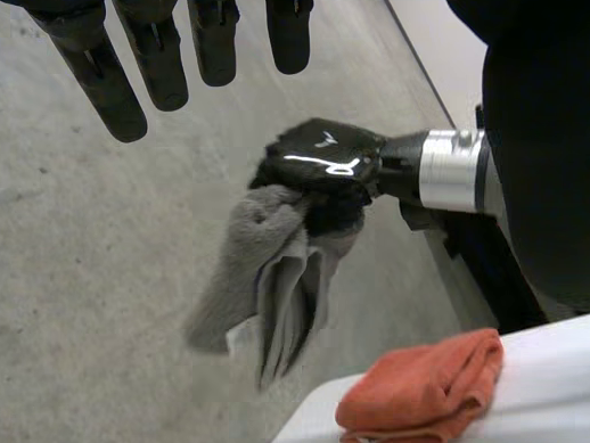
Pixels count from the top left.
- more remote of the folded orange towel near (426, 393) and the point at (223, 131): point at (223, 131)
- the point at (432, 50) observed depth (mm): 2433
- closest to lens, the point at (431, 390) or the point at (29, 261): point at (431, 390)
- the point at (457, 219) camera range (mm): 1808
